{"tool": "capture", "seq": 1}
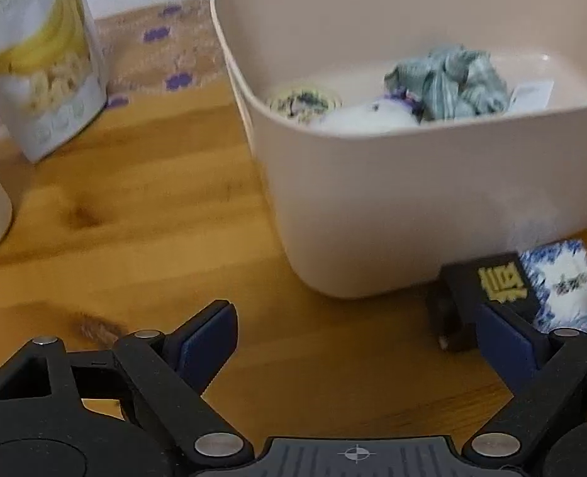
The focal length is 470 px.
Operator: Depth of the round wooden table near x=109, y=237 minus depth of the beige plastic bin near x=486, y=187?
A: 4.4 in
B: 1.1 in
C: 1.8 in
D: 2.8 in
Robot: A
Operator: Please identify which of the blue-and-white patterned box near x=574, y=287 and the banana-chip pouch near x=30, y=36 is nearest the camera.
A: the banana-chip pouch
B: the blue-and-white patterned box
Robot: B
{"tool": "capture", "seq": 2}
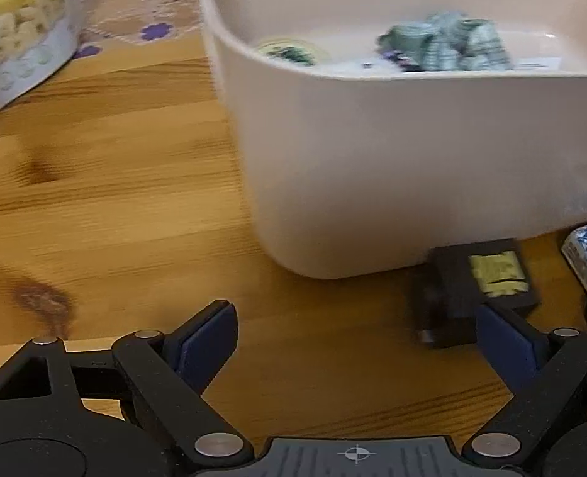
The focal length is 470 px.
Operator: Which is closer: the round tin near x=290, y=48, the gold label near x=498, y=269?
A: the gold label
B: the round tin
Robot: A
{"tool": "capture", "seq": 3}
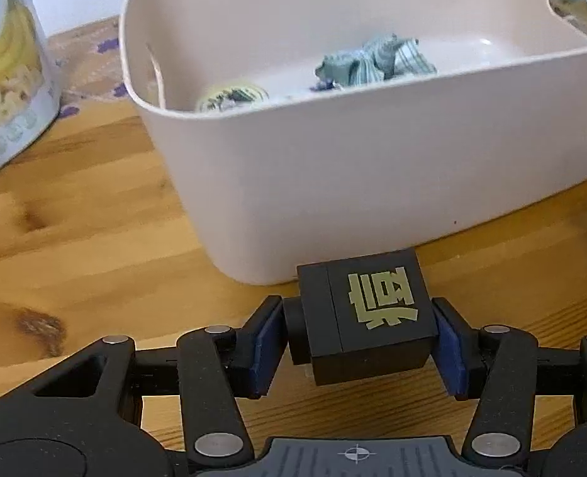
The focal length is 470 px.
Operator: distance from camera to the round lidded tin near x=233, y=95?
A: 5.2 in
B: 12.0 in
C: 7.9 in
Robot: B
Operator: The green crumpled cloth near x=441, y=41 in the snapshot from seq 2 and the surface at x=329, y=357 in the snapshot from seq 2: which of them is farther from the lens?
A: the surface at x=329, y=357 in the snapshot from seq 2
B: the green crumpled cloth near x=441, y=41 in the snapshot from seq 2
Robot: B
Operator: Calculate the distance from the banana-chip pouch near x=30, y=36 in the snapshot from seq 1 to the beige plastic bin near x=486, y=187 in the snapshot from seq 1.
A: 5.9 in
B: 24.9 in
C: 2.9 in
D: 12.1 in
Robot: D
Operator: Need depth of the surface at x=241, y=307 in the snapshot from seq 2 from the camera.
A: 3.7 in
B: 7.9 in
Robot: B
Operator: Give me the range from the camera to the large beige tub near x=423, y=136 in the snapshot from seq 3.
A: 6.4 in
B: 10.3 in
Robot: A
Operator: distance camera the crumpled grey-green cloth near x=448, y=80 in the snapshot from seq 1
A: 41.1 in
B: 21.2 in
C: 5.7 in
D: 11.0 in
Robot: D
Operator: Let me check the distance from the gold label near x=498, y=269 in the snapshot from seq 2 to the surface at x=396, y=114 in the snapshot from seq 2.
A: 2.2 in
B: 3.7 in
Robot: B
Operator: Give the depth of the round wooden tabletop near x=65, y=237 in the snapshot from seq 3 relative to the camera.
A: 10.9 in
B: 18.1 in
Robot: A
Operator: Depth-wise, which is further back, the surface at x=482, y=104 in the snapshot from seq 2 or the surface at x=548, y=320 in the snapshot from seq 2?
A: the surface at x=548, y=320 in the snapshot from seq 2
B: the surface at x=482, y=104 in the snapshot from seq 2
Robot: A
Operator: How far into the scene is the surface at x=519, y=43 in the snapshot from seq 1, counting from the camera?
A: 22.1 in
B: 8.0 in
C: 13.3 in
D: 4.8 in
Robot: C
